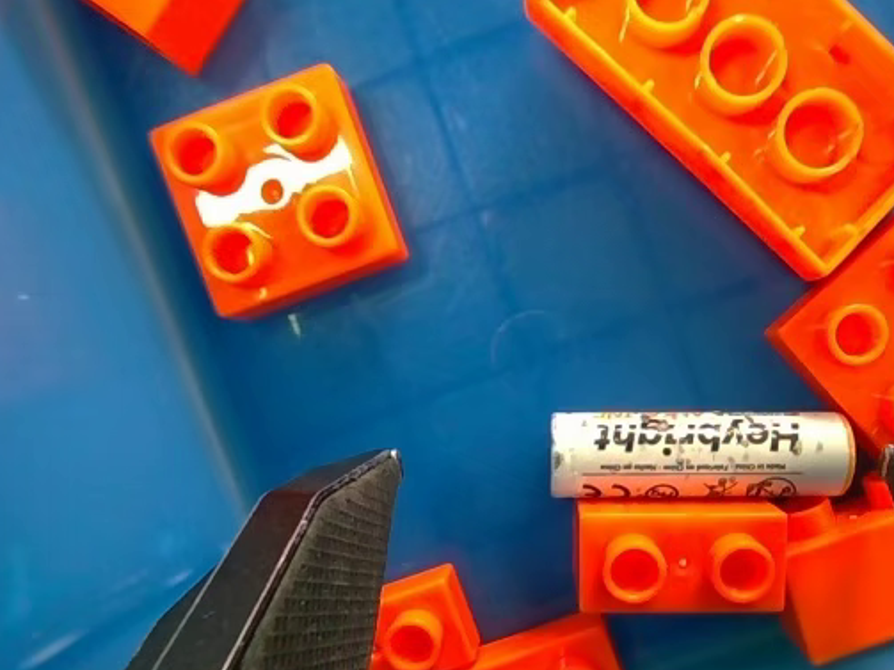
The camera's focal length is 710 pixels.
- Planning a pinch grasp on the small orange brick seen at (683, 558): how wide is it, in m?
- About 0.018 meters, judging by the image.
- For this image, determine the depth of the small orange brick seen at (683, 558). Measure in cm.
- Approximately 11.3 centimeters.
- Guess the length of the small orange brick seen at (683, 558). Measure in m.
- Somewhere around 0.034 meters.
